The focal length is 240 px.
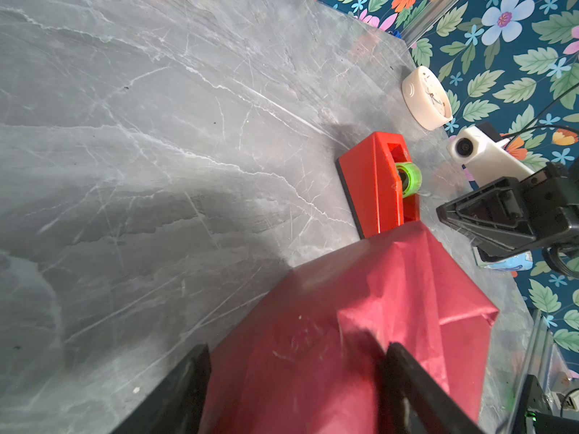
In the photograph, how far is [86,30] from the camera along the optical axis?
0.201 m

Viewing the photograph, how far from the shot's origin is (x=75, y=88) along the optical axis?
0.603 feet

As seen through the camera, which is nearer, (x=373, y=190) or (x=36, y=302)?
(x=36, y=302)

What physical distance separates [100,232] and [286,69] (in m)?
0.276

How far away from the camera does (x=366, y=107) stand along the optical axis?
0.408 m

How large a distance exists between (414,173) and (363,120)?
15.2 centimetres

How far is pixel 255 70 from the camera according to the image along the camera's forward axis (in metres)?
0.289

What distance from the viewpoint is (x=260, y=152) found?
25.7cm

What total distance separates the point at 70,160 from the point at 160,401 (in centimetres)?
17.3

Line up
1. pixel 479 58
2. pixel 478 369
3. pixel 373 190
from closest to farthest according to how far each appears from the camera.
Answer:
pixel 478 369, pixel 373 190, pixel 479 58

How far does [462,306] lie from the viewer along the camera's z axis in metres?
0.114

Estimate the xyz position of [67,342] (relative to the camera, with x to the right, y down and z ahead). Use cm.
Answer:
(-12.6, 6.7, 14.2)

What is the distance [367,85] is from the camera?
0.434m

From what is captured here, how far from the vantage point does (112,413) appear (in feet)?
0.467

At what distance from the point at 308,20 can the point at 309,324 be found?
445 millimetres

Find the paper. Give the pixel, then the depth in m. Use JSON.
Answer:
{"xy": [304, 338], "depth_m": 0.093}

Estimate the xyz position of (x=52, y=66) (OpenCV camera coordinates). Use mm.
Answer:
(-169, -101, 180)

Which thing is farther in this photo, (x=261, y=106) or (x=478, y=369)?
(x=261, y=106)
